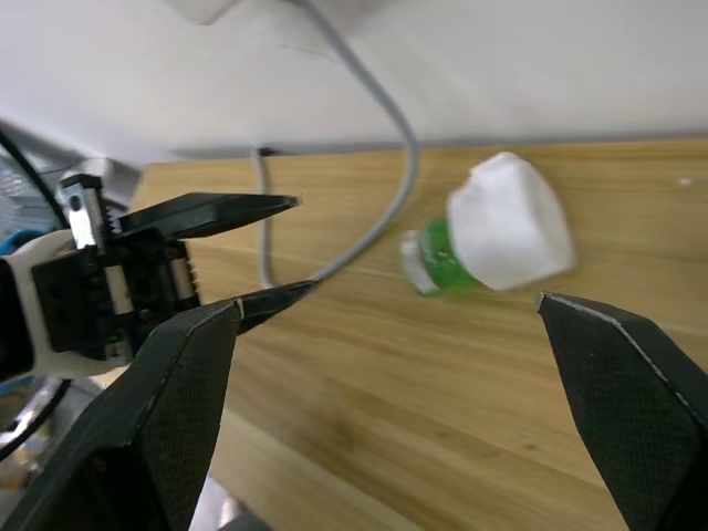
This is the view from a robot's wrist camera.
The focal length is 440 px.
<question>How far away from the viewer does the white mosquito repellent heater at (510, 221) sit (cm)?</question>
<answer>21.9 cm.</answer>
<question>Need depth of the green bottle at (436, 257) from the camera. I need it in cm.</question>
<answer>26.0 cm.</answer>
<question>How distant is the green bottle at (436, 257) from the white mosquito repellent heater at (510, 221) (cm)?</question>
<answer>5.4 cm.</answer>
